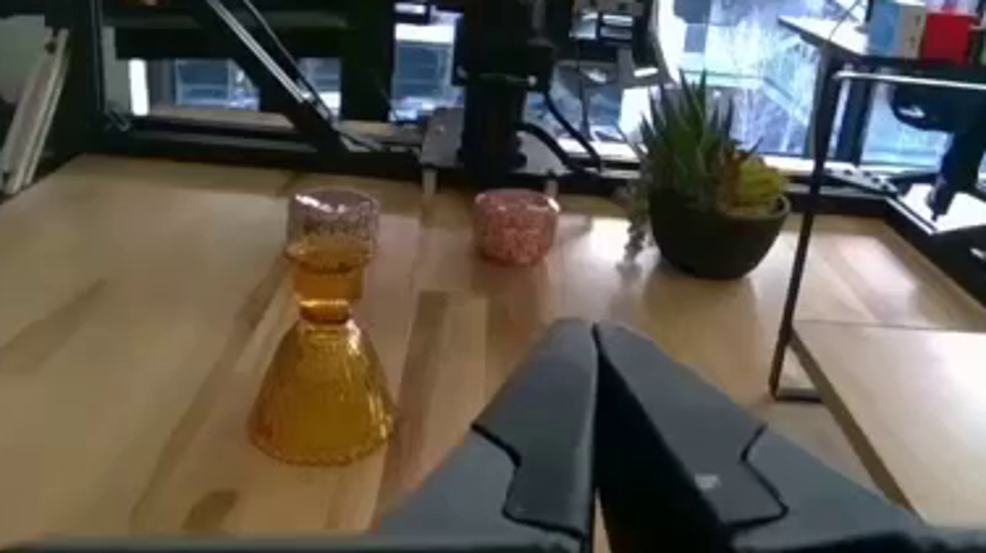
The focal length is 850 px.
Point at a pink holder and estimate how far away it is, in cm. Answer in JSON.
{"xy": [515, 216], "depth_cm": 60.1}
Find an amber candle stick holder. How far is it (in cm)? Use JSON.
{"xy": [323, 418], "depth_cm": 38.4}
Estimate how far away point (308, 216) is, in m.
0.392
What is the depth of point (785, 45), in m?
3.595
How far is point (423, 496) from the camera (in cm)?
6.3
